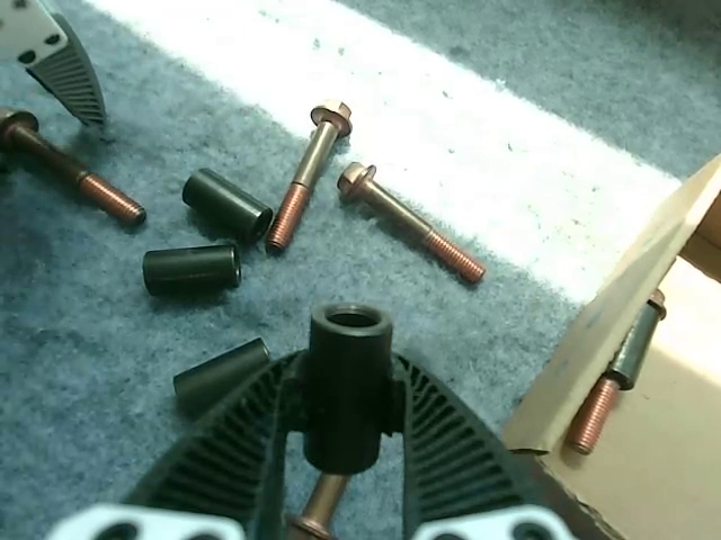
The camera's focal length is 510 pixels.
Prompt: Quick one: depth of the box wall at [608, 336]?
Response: 16.3 cm

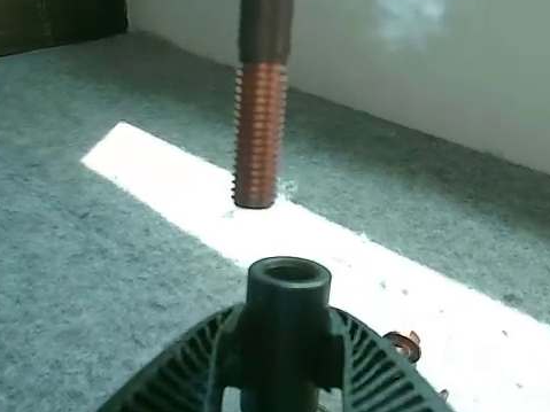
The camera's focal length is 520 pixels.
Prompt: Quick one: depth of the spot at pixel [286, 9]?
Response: 9.5 cm

